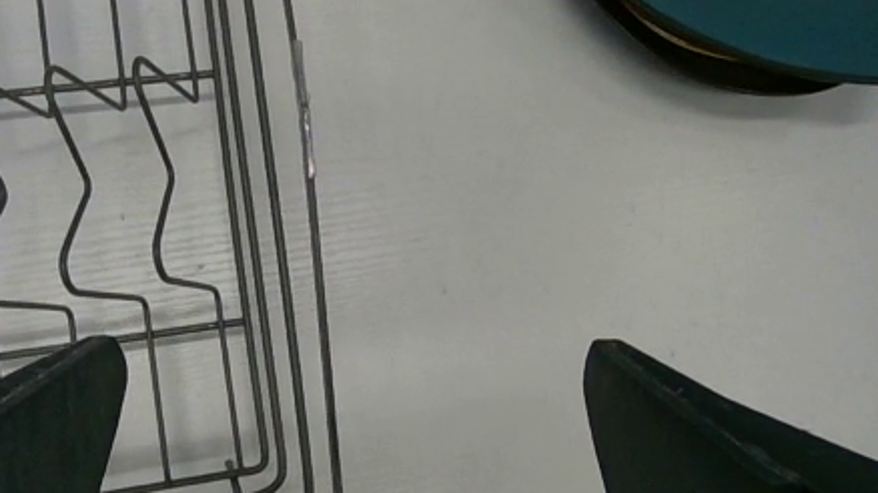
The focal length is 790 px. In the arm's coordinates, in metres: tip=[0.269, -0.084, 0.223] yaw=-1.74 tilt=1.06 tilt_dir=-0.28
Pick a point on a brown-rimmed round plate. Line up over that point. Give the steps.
Brown-rimmed round plate: at (652, 45)
Going straight down, the gripper lands at: (285, 376)
Error right in the image ≈ 0.163 m
Error up in the image ≈ 0.152 m
Image right, in the arm's axes = (cos(yaw), sin(yaw)) = (cos(-1.74), sin(-1.74)) = (-0.168, -0.986)
Image up, in the arm's axes = (-sin(yaw), cos(yaw)) = (0.986, -0.168)
Move = error right × image right + error up × image up = 0.163 × (-0.168, -0.986) + 0.152 × (0.986, -0.168) = (0.122, -0.186) m
Target = tip + move = (0.269, -0.084) + (0.122, -0.186) = (0.391, -0.270) m
Length of the move = √(0.122² + (-0.186)²) = 0.222 m
Lined up already (within 0.02 m)? 0.222 ≥ 0.02, so no
